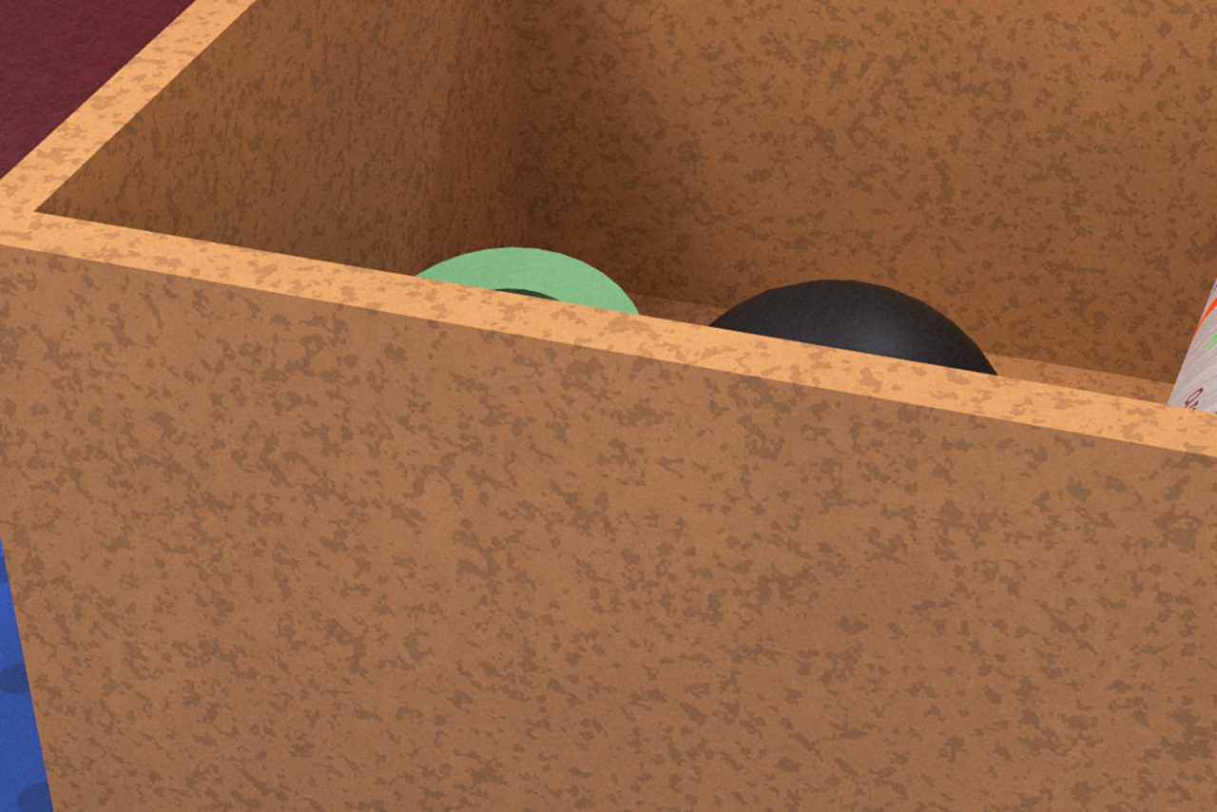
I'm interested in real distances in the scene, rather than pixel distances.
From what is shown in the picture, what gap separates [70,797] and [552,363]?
0.456ft

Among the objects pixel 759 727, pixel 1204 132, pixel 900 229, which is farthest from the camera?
pixel 900 229

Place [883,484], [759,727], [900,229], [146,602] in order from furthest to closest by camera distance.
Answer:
[900,229]
[146,602]
[759,727]
[883,484]

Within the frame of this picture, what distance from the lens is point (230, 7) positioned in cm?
47.3

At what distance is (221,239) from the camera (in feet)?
1.567

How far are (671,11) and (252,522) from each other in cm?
19.0

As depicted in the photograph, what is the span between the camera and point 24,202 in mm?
421

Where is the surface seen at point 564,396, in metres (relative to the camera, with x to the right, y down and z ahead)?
(-0.006, -0.001, 0.389)

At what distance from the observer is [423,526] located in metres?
0.411

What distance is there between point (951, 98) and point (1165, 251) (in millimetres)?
52

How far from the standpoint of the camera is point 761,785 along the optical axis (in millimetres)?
415

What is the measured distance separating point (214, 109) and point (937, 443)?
154mm

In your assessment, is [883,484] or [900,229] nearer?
[883,484]

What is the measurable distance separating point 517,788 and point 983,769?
7.6cm

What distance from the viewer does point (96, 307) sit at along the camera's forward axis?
1.348ft

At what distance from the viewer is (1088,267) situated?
22.48 inches

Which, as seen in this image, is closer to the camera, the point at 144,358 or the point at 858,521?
the point at 858,521

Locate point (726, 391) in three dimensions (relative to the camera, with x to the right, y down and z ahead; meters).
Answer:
(0.016, -0.002, 0.378)

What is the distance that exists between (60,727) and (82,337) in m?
0.081

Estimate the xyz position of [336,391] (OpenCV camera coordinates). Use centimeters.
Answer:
(-3.9, -0.2, 40.3)

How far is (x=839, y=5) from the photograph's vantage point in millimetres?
559

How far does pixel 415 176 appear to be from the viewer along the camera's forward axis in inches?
21.72

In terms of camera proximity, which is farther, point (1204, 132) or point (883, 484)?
point (1204, 132)
